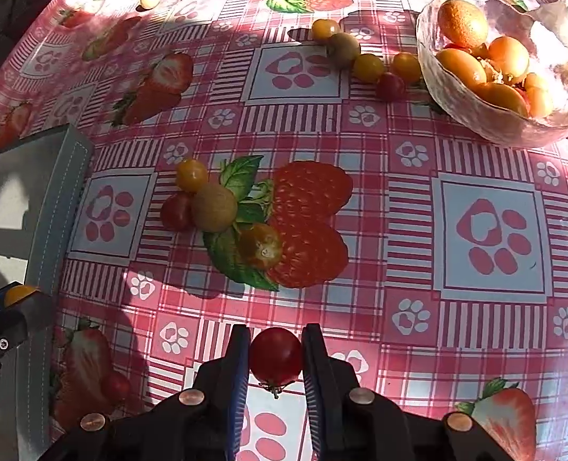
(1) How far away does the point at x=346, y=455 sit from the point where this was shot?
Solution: That's 2.3 inches.
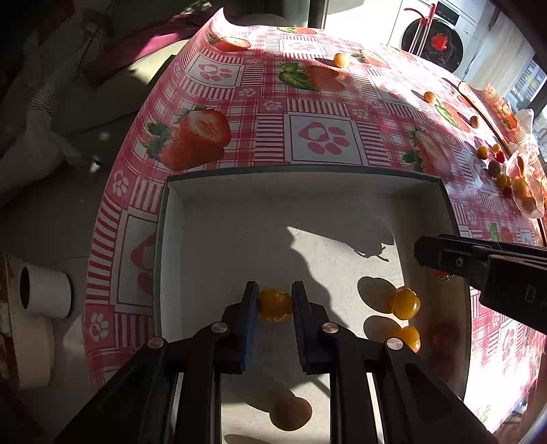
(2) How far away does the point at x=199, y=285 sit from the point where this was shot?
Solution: That's 5.2 inches.
